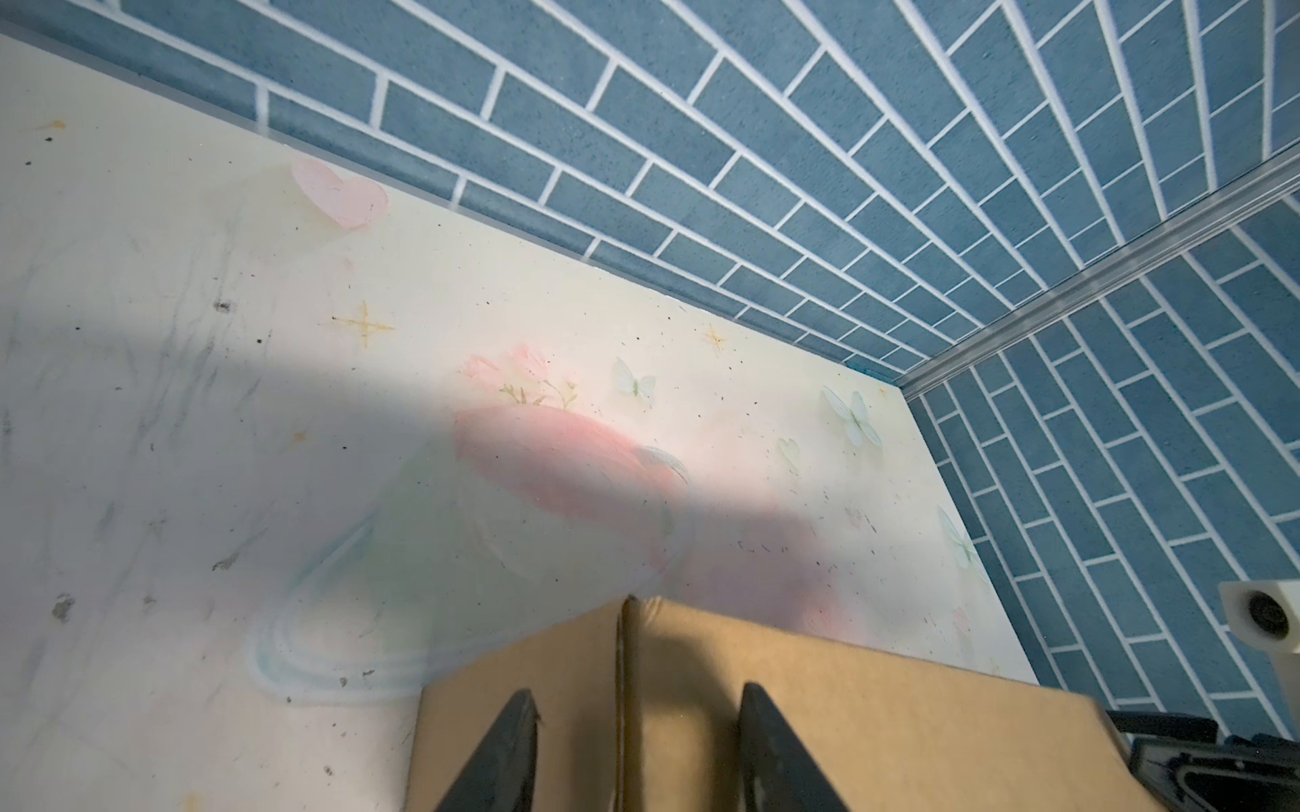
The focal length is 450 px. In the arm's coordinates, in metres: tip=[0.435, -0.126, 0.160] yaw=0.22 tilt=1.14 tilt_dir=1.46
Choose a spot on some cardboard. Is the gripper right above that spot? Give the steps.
Cardboard: pixel (918, 734)
Going straight down, the gripper lands at: (628, 708)
Error right in the picture ≈ 0.086 m
Error up in the picture ≈ -0.004 m
Picture right, in the arm's axes = (cos(yaw), sin(yaw)) = (cos(0.22), sin(0.22)) = (0.976, 0.218)
Picture up, in the arm's axes = (-sin(yaw), cos(yaw)) = (-0.218, 0.976)
Move = error right × picture right + error up × picture up = 0.086 × (0.976, 0.218) + (-0.004) × (-0.218, 0.976) = (0.085, 0.015) m
New position = tip + move = (0.435, -0.126) + (0.085, 0.015) = (0.520, -0.111) m
Length of the move = √(0.085² + 0.015²) = 0.086 m
Lined up (within 0.02 m)? 0.086 ≥ 0.02, so no
